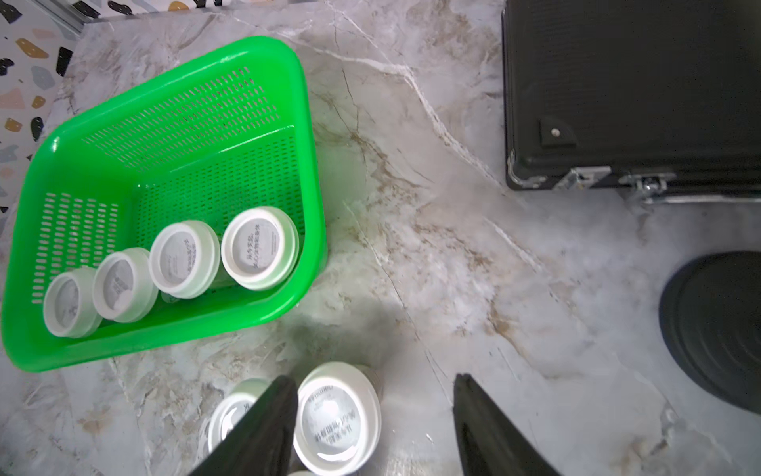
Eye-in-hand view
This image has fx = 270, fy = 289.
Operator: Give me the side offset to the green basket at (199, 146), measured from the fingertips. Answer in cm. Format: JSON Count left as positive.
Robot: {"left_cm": 24.4}
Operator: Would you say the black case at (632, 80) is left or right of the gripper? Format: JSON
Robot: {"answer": "right"}
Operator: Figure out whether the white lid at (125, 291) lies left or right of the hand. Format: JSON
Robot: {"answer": "left"}
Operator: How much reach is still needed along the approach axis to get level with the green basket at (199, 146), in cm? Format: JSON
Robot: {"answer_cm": 31.4}
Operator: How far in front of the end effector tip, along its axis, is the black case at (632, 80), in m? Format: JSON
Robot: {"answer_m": 0.173}
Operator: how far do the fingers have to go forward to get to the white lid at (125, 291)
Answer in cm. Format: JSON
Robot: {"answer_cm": 15.6}
